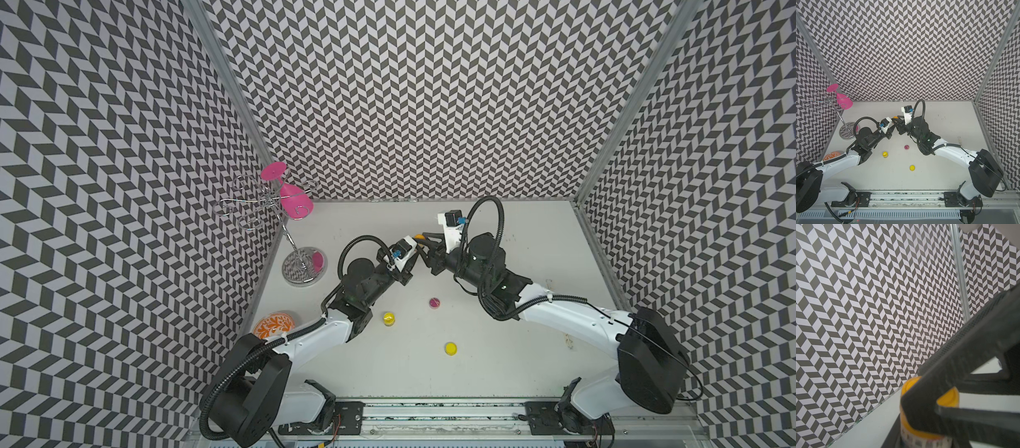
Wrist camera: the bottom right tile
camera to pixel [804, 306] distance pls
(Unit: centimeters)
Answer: Roughly 37.7 cm.
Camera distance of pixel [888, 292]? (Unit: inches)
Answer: Roughly 19.1 in.
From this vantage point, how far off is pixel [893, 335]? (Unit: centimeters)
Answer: Roughly 51.3 cm.
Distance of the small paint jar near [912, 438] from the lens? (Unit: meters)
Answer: Roughly 0.063 m.
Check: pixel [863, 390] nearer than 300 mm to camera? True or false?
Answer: False.
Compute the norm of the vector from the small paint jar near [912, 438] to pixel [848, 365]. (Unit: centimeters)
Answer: Roughly 43.5 cm.
